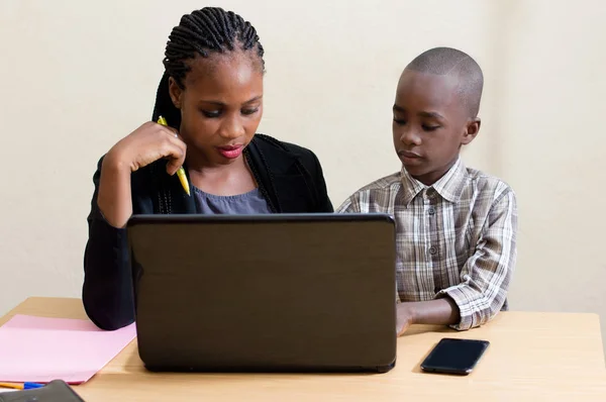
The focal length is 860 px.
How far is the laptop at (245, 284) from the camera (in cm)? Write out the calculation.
Edge pixels: (133, 292), (395, 292)
True span across the view ~ 34.4 cm
Span in the image = 395 - 133 = 262 px
Distance = focal length * true span / span in the image = 860 * 34.4 / 262 = 112.9 cm
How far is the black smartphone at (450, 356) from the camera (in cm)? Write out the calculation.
Edge pixels: (421, 370), (489, 342)
True span across the view ~ 10.5 cm
Span in the image = sqrt((489 - 421)**2 + (370 - 342)**2) = 74 px
Distance = focal length * true span / span in the image = 860 * 10.5 / 74 = 122.0 cm
